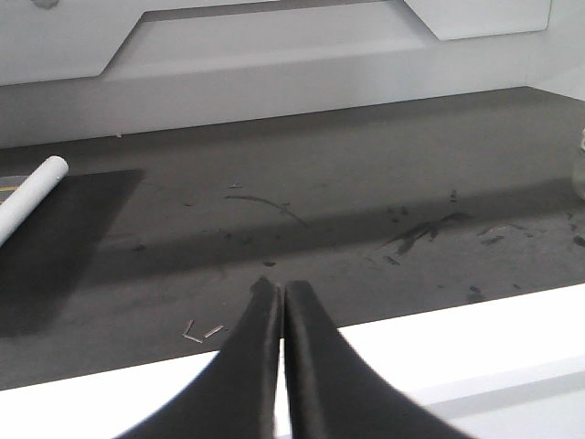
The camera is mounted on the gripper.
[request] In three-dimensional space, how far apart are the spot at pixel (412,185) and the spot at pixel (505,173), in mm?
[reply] The distance is about 134 millimeters.
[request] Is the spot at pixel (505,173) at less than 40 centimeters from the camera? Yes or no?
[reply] No
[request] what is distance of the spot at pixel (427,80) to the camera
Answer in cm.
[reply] The camera is 104.6 centimeters from the spot at pixel (427,80).
